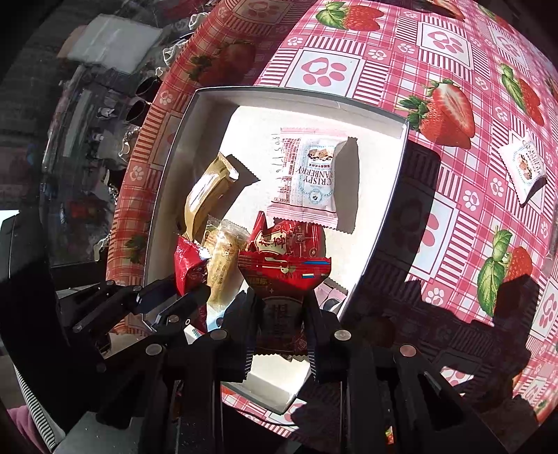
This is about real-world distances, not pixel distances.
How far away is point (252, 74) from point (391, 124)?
0.168m

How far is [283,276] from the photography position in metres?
0.106

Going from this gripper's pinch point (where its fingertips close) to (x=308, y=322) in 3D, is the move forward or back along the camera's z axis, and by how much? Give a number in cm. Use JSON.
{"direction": "back", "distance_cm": 3.6}

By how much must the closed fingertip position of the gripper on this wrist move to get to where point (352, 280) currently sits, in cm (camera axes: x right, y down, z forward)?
(5.9, -0.1, 4.4)

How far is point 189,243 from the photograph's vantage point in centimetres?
15.5

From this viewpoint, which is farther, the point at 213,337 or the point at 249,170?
the point at 249,170

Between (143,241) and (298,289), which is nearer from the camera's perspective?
(298,289)

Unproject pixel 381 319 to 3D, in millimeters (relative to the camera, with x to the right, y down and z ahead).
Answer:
(90, 72, 168)

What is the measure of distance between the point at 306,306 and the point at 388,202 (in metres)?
0.086

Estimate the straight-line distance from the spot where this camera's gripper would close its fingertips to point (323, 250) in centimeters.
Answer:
6.5

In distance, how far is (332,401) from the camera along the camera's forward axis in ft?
0.604

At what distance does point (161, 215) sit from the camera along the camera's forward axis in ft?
0.689

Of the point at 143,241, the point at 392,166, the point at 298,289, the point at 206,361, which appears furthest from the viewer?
the point at 143,241

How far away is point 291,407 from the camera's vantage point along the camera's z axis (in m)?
0.201

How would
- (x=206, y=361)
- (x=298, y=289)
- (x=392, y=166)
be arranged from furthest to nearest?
(x=392, y=166) > (x=298, y=289) > (x=206, y=361)

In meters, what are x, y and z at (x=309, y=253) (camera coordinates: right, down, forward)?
(0.023, 0.012, 0.172)

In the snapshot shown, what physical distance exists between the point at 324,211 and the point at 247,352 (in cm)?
11.7

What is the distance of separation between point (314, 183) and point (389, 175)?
0.216ft

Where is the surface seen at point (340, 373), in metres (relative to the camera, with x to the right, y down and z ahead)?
(0.021, 0.048, 0.064)

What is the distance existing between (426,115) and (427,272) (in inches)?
5.59

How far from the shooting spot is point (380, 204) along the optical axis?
0.527ft

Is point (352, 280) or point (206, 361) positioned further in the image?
point (352, 280)

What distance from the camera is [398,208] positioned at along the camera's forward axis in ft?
0.522

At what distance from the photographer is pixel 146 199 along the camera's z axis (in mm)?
221

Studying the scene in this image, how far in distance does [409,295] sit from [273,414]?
217mm

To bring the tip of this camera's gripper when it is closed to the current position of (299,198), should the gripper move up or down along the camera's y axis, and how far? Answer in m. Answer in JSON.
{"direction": "up", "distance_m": 0.067}

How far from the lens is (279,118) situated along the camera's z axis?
18.5 centimetres
